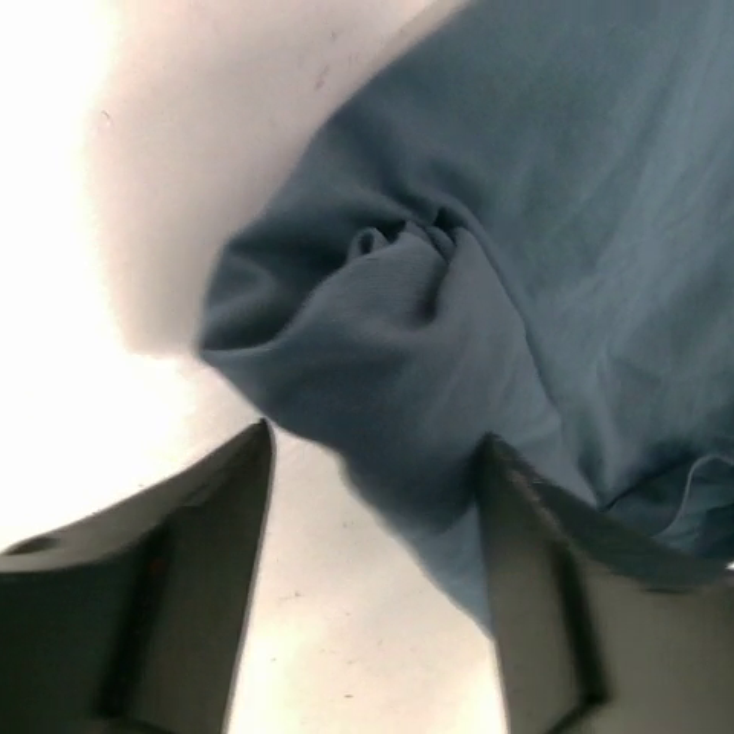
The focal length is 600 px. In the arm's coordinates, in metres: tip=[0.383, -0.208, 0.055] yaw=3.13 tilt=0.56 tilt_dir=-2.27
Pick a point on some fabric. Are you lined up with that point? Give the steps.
Fabric: at (575, 237)
Going straight down, the gripper lands at: (374, 442)
Error right in the picture ≈ 0.068 m
Error up in the picture ≈ 0.042 m
Picture right, in the arm's axes = (cos(yaw), sin(yaw)) = (cos(3.13), sin(3.13)) = (-1.000, 0.012)
Picture up, in the arm's axes = (-sin(yaw), cos(yaw)) = (-0.012, -1.000)
Move = error right × picture right + error up × picture up = 0.068 × (-1.000, 0.012) + 0.042 × (-0.012, -1.000) = (-0.069, -0.041) m
Target = tip + move = (0.383, -0.208) + (-0.069, -0.041) = (0.314, -0.249) m
Distance to move = √((-0.069)² + (-0.041)²) = 0.080 m
Lined up (within 0.02 m)? 0.080 ≥ 0.02, so no
